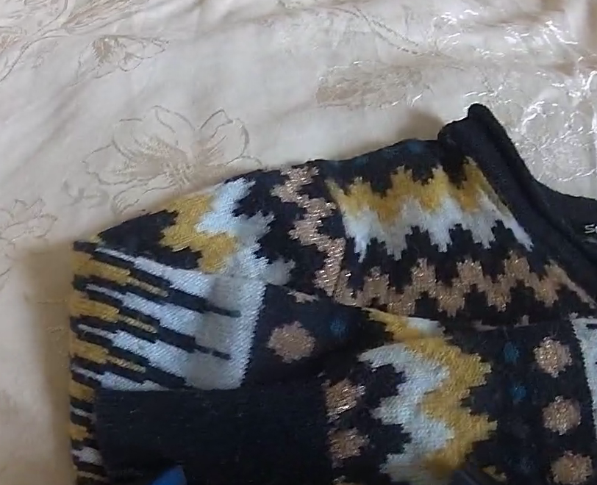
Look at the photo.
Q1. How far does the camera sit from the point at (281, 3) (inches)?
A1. 12.2

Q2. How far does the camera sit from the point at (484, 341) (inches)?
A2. 5.9

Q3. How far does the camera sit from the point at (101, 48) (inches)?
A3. 10.5

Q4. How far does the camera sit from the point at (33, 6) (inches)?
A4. 12.4

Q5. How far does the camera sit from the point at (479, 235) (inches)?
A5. 7.3

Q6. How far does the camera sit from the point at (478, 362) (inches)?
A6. 5.7

